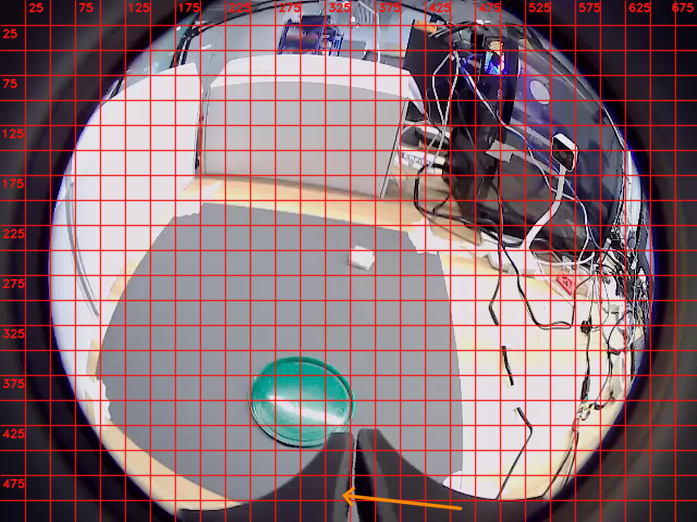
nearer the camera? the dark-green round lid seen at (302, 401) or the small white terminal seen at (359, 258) The dark-green round lid.
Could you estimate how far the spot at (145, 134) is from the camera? 255 millimetres.
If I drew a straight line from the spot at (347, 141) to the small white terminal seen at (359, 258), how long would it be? 197 millimetres.
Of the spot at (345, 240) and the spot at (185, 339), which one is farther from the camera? The spot at (345, 240).
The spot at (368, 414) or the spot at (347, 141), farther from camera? The spot at (347, 141).
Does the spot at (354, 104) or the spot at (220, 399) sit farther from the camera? The spot at (354, 104).
